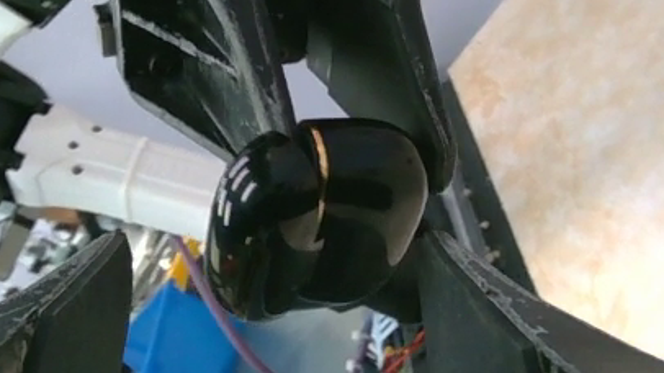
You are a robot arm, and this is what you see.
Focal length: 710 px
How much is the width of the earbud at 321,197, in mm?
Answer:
47 millimeters
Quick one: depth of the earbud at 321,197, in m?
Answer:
0.141 meters
